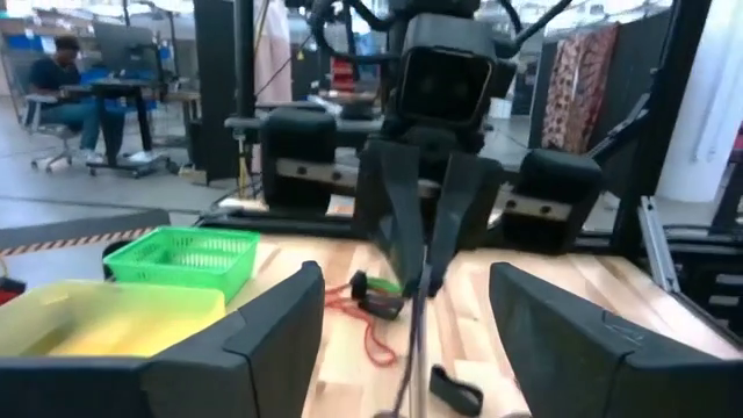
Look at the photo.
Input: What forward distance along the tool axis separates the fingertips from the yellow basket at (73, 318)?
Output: About 22.0 centimeters.
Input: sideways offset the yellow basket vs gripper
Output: 31.6 centimeters to the left.
